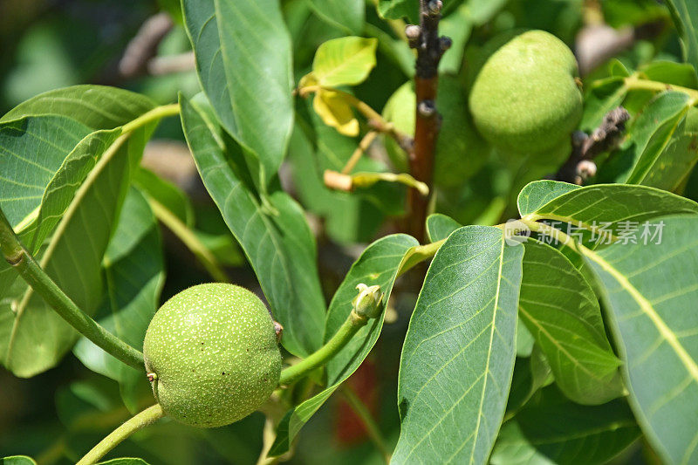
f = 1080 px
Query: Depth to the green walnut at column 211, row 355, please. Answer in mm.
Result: ~309 mm.
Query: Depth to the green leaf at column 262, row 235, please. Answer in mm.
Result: ~364 mm.
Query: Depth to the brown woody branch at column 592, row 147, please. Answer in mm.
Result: ~376 mm.
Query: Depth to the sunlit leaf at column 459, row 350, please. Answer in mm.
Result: ~305 mm.
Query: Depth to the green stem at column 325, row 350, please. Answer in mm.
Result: ~326 mm.
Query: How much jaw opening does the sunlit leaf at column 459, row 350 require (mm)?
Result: ~31 mm.
